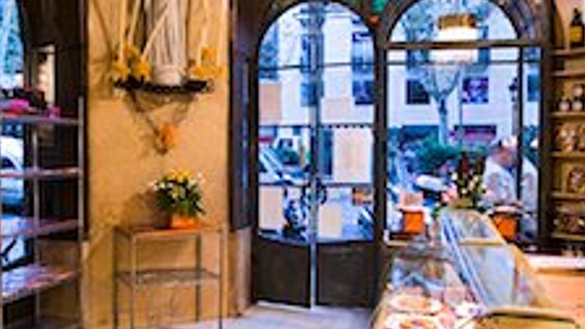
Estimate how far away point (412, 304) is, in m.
2.74
